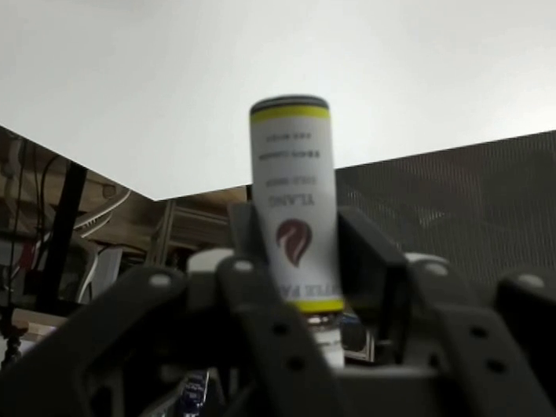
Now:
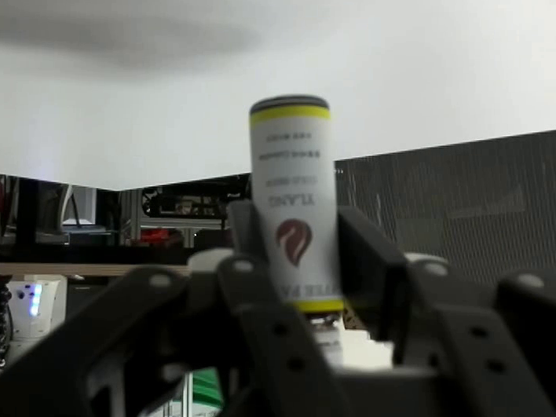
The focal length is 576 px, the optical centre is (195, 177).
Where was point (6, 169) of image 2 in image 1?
[70, 146]
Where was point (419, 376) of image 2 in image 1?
on the gripper
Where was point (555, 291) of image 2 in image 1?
on the gripper
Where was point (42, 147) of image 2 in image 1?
[109, 114]
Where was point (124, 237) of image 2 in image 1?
hidden
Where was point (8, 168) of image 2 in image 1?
[72, 144]
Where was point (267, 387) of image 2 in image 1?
on the gripper
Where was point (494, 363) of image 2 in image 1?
on the gripper
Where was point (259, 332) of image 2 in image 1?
on the gripper
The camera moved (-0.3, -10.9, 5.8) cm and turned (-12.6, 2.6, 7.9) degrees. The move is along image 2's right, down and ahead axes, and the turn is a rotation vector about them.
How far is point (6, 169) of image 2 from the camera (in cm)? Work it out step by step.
In image 1: (70, 146)
Lens distortion: small
Corrected for the turn = (70, 146) rotated by (12.6, -2.6, -7.9) degrees = (25, 35)
Shift in y = 35 − 169 = -134 px
Pixels from centre = 35 − 177 = -142 px
Depth = (focal length × move down − pixels from centre × move ahead) / shift = (576 × (-10.9) − (-142) × 5.8) / (-134) = (-6278.4 − (-823.6)) / (-134) = -5454.8 / (-134) = 40.7 cm
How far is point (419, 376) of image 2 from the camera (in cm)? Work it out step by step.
In image 1: it moves with the camera, so can't triangulate
Estimated depth ≈ 9.6 cm
